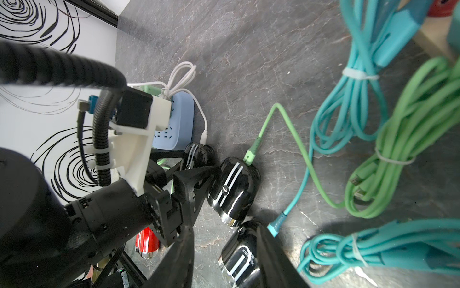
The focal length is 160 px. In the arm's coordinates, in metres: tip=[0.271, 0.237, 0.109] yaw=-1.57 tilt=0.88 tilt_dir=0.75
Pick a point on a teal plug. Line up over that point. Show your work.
Teal plug: at (274, 226)
Spot straight below the gripper: (286, 205)
Gap right in the image ≈ -0.008 m
Gap up in the image ≈ -0.018 m
Image right, in the arm's axes = (cos(yaw), sin(yaw)) = (cos(-1.57), sin(-1.57)) = (0.001, -1.000)
Image up, in the arm's axes = (-sin(yaw), cos(yaw)) = (1.000, 0.001)
Move = gap right × image right + gap up × image up = -0.008 × (0.001, -1.000) + (-0.018) × (1.000, 0.001) = (-0.018, 0.008) m
Target = tip + move = (0.271, 0.237) + (-0.018, 0.008) = (0.253, 0.245) m
Length of the move = √((-0.018)² + 0.008²) = 0.01970 m
Lined up already (within 0.02 m)? 0.01970 < 0.02, so yes
